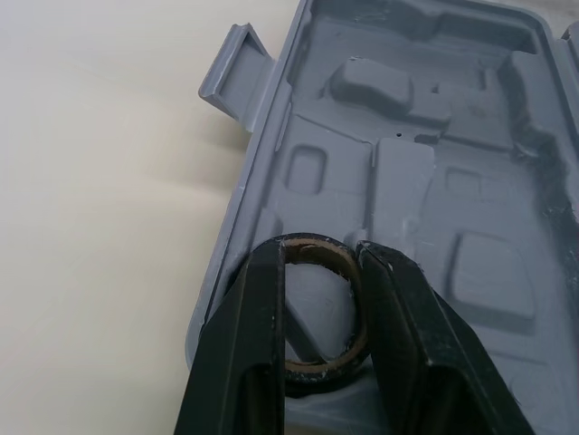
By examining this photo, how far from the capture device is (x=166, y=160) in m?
0.13

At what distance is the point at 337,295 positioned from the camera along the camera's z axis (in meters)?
0.10

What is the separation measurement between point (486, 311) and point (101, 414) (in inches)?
4.39

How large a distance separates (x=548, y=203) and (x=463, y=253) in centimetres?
4.2

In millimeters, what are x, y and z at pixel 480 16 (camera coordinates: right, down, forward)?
(92, -99, 172)

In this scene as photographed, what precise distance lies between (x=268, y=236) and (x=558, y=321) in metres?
0.09

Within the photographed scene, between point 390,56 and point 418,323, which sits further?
point 390,56

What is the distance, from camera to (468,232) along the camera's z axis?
12.3cm

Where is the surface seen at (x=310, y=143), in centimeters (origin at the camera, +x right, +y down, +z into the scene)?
(0.7, -2.8, 13.6)

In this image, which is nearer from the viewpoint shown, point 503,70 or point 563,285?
point 563,285

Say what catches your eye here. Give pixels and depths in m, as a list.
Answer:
- grey tool case (407, 180): 0.118 m
- tape roll (319, 368): 0.086 m

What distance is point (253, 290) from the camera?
73mm

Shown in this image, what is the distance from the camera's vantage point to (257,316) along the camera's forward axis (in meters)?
0.07

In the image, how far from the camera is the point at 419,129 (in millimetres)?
142

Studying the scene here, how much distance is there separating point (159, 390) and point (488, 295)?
3.92 inches

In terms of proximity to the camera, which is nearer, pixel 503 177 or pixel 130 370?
pixel 130 370

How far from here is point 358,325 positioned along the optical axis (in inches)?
3.78

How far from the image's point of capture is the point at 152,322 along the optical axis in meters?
0.10
